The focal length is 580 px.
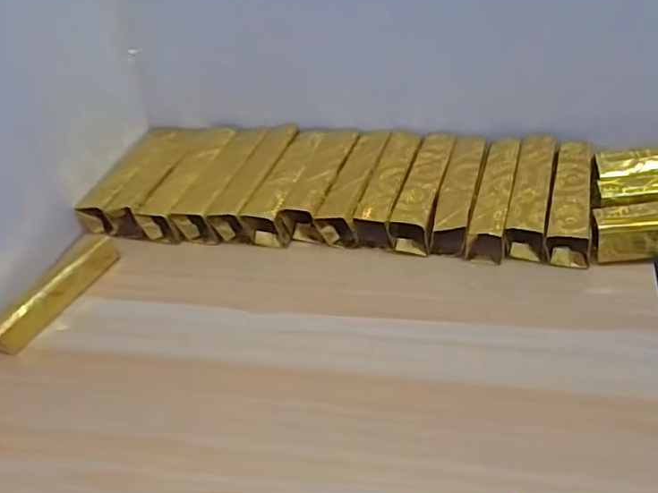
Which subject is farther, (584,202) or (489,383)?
(584,202)

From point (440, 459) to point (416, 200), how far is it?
0.205 metres

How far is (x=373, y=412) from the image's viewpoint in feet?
1.136

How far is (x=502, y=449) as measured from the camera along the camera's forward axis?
0.317 metres

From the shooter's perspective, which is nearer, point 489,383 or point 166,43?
point 489,383

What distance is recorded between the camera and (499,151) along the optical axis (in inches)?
19.24

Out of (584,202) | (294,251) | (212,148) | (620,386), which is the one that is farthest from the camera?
(212,148)

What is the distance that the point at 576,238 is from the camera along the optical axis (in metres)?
0.392

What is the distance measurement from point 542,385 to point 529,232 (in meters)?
0.118

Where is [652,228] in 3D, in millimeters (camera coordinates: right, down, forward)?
(226, -13, 384)

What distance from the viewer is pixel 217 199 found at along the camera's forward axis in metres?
0.490

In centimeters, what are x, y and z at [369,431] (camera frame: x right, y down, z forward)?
(2.5, 11.2, 33.6)

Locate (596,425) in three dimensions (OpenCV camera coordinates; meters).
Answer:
(0.160, 0.106, 0.315)

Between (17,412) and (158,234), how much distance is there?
17.6 cm

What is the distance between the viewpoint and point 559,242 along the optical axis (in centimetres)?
40.9

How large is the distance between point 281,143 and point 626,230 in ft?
0.989

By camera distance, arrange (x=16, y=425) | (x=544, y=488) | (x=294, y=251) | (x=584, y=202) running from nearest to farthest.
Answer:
(x=544, y=488), (x=16, y=425), (x=584, y=202), (x=294, y=251)

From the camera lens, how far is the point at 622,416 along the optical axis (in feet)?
1.027

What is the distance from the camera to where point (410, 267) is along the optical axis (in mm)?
437

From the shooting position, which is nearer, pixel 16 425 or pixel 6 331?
pixel 16 425

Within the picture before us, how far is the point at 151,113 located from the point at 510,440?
450mm

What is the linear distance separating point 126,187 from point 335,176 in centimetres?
17.6

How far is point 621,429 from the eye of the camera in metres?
0.308
